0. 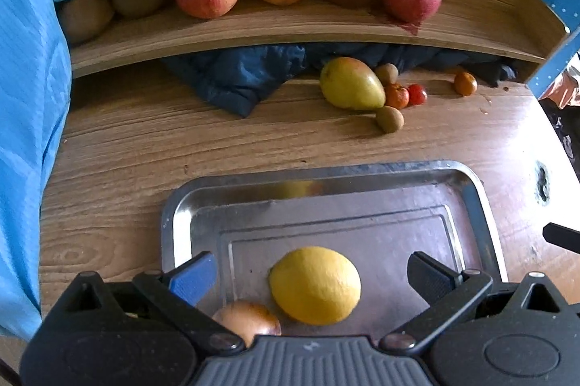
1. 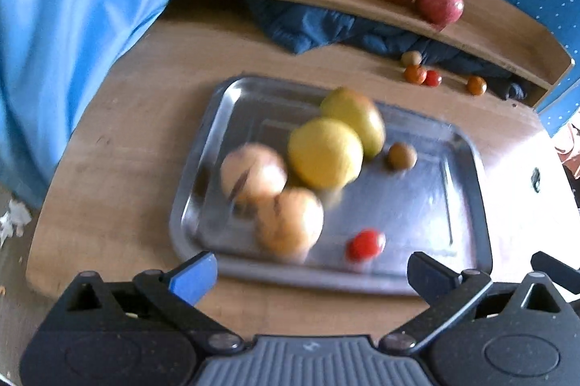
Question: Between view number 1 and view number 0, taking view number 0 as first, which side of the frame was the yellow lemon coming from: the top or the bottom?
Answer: the bottom

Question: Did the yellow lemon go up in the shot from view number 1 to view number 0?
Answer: no

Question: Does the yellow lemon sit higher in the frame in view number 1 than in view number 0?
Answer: yes

